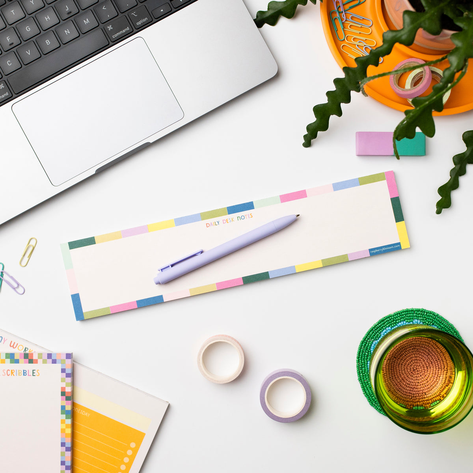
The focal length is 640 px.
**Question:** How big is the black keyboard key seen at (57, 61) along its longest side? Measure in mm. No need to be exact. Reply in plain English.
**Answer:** Around 90 mm long.

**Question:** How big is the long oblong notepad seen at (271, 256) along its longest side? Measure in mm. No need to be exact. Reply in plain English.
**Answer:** Around 304 mm long.

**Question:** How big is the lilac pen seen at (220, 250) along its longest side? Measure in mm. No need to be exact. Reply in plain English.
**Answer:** Around 140 mm long.

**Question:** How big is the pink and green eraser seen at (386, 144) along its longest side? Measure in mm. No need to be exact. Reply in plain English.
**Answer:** Around 61 mm long.

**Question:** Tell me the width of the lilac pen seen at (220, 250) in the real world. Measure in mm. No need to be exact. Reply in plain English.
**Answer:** Just about 10 mm.

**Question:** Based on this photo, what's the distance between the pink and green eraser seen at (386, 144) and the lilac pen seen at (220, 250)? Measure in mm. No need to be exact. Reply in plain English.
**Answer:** Close to 175 mm.

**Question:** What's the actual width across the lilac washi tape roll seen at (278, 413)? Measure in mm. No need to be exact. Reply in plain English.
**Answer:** Probably around 46 mm.

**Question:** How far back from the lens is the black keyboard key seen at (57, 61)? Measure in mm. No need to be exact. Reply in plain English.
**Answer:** Somewhere near 542 mm.

